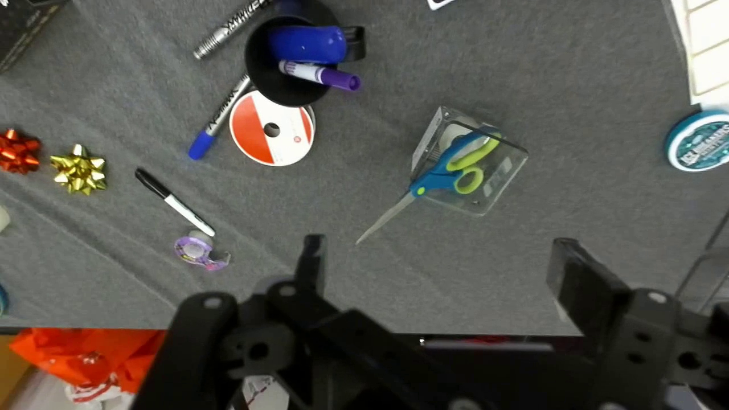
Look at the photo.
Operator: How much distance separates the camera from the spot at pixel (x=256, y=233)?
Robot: 62.4 centimetres
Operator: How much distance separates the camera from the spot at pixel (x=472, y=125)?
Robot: 46.2 centimetres
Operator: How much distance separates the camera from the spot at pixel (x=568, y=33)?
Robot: 44.6 centimetres
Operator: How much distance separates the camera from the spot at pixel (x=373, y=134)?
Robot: 52.1 centimetres
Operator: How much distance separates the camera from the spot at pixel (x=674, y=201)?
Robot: 57.4 centimetres
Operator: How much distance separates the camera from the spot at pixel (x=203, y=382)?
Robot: 8.2 centimetres
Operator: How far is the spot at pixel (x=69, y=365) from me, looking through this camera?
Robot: 141.0 centimetres
